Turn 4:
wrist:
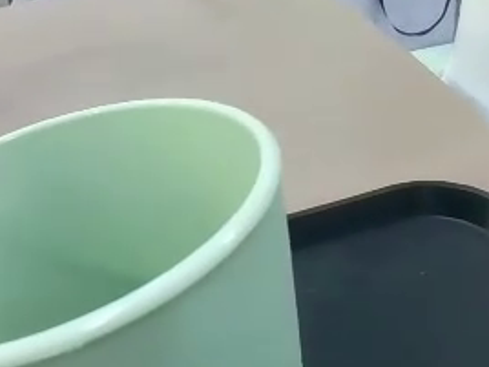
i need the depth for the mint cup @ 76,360 6.9 cm
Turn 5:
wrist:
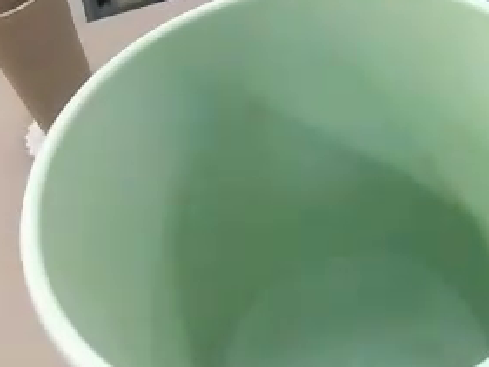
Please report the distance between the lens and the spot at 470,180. 12.2 cm
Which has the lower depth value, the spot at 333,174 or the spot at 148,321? The spot at 148,321
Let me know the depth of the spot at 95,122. 10.7 cm
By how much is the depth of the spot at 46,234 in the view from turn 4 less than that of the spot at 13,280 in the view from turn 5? 36.1 cm
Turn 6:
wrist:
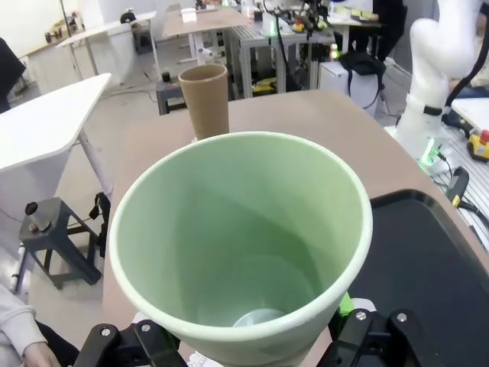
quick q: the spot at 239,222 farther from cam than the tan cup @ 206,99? No
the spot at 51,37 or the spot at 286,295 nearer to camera The spot at 286,295
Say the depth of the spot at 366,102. 192.0 cm
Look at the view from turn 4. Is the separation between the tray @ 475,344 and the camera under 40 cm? Yes
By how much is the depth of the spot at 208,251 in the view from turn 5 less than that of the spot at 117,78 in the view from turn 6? 305.3 cm
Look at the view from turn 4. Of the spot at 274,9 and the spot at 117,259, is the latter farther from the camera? No
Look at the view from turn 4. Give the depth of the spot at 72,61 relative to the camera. 50.8 cm
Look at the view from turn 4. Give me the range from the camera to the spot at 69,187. 13.4 cm
